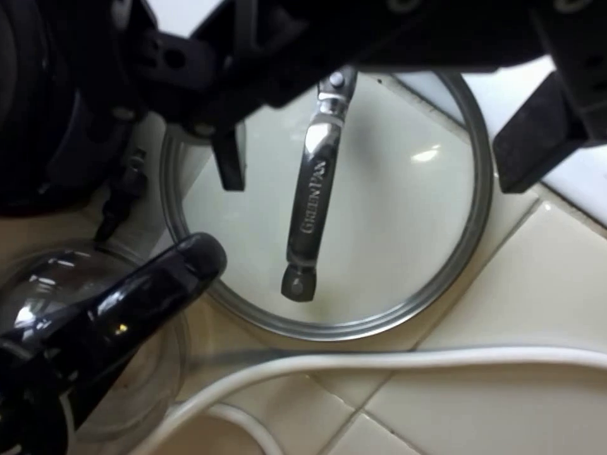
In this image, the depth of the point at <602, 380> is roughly 232 millimeters.
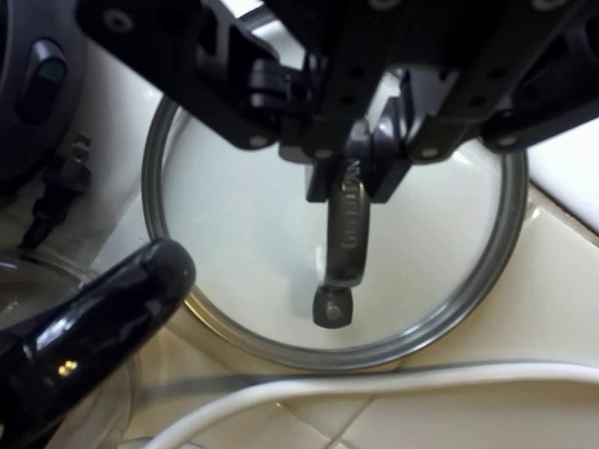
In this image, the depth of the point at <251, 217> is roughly 203 millimeters.
